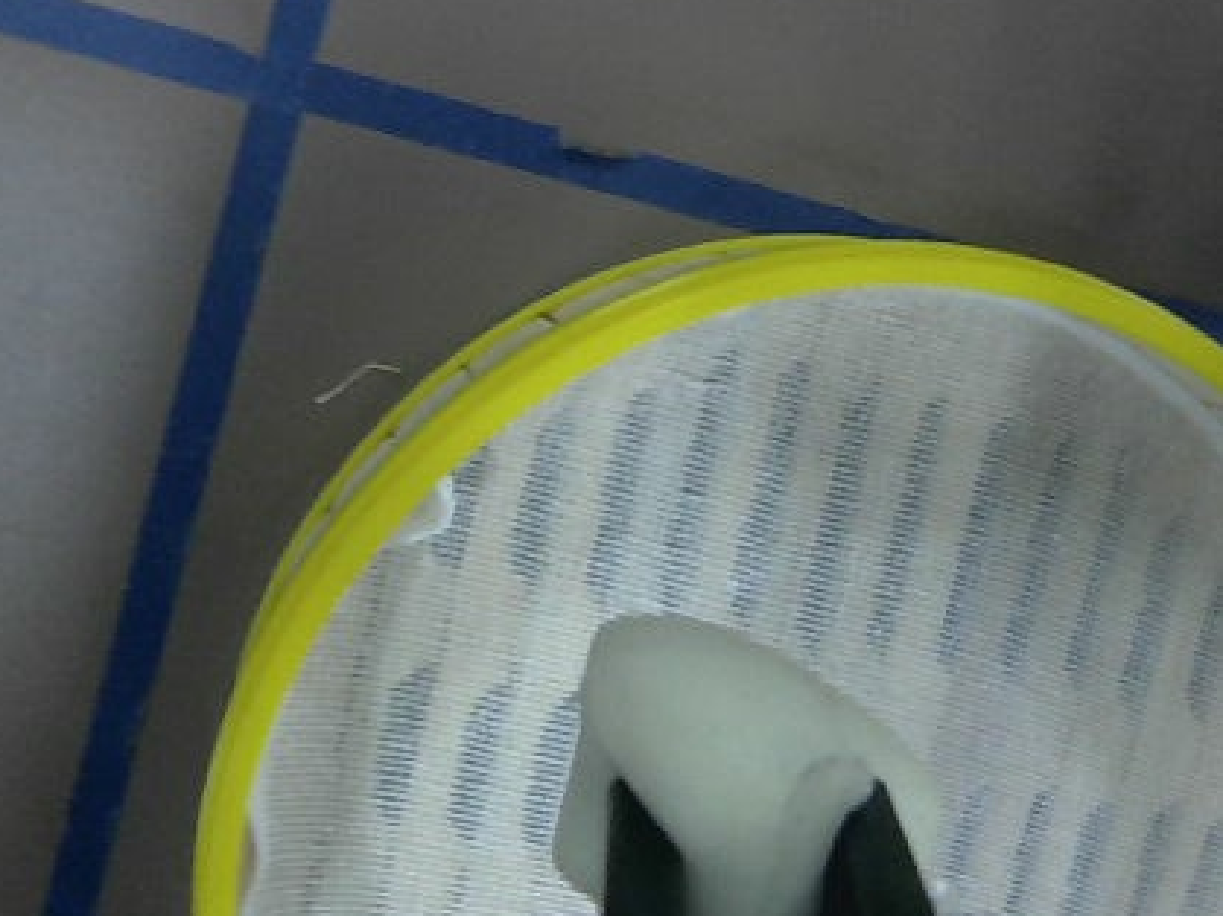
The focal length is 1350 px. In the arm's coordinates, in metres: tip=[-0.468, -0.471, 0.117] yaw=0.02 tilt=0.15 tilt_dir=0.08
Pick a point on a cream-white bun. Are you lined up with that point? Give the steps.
Cream-white bun: pixel (725, 800)
Where the gripper would land: (745, 865)
Offset right in the picture ≈ -0.006 m
Offset up in the picture ≈ 0.015 m
Picture right, in the arm's axes = (cos(yaw), sin(yaw)) = (cos(0.02), sin(0.02)) = (1.000, 0.020)
Picture up, in the arm's axes = (-sin(yaw), cos(yaw)) = (-0.020, 1.000)
Move = offset right · picture right + offset up · picture up = -0.006 · (1.000, 0.020) + 0.015 · (-0.020, 1.000) = (-0.006, 0.015) m
Target = tip + move = (-0.468, -0.471) + (-0.006, 0.015) = (-0.474, -0.456) m
Length of the move = √((-0.006)² + 0.015²) = 0.016 m
Lined up (within 0.02 m)? 0.016 < 0.02, so yes
